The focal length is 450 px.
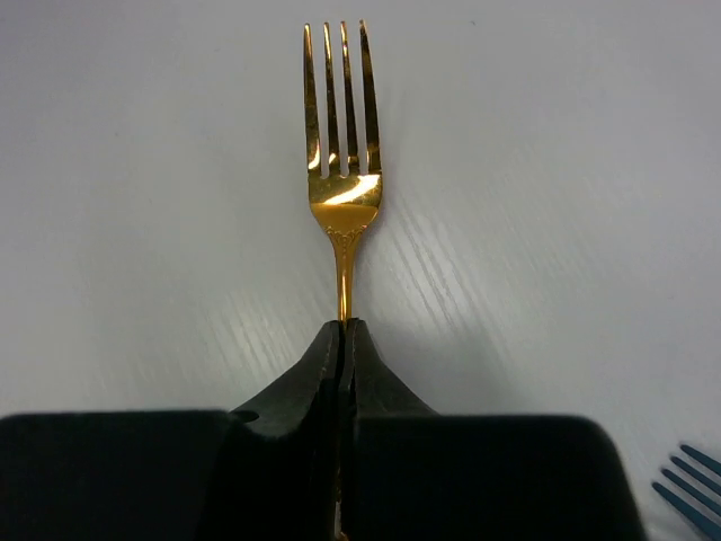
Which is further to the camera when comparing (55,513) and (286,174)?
(286,174)

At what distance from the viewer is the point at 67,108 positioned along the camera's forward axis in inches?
7.63

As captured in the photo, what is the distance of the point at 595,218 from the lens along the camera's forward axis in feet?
0.49

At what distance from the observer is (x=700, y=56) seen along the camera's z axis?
15.4 centimetres

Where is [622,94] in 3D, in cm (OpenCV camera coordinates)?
(9.2, -6.4, 15.6)

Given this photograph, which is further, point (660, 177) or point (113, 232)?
point (113, 232)

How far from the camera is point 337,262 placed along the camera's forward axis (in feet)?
0.50

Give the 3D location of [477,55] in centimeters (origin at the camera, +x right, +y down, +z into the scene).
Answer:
(4.3, -8.3, 16.7)

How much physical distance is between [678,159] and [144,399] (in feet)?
0.68

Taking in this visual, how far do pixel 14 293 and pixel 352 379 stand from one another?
166mm

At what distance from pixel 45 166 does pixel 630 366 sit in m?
0.24

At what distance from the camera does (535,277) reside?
149 millimetres

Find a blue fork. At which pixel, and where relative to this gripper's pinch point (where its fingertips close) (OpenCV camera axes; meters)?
(687, 485), offset (0.101, 0.043, -0.019)

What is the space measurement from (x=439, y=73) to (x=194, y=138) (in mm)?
101

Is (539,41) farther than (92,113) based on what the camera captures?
No

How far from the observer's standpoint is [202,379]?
16.1 centimetres

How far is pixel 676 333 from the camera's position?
13.9cm

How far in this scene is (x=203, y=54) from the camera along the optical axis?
0.614 feet
